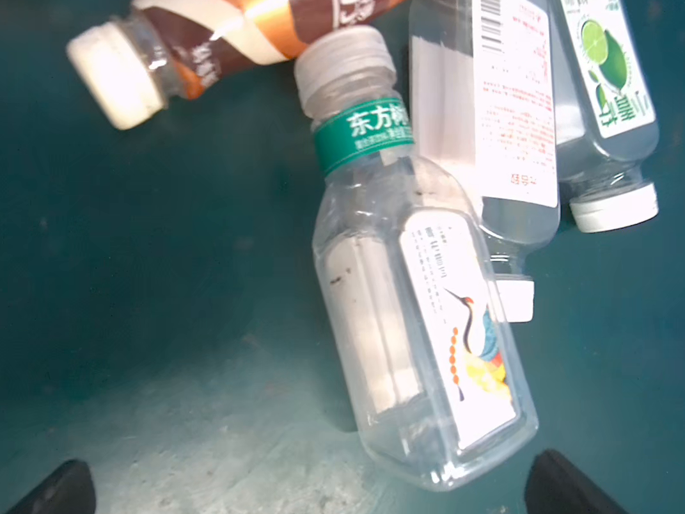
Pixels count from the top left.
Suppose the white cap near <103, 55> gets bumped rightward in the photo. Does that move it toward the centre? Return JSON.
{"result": "yes"}
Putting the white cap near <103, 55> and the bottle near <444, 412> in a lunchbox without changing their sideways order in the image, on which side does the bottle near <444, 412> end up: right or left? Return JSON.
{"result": "right"}
